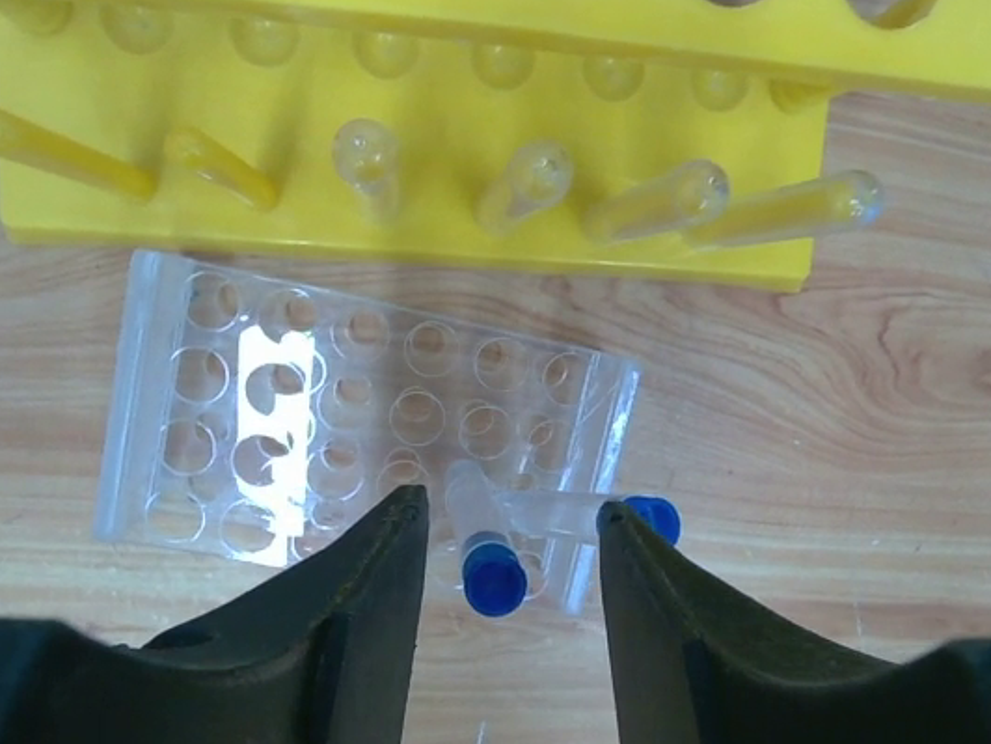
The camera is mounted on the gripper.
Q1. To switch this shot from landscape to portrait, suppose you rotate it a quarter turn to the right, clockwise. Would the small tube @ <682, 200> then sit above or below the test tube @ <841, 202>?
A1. Above

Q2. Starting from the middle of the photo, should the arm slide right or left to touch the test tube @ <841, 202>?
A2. Right

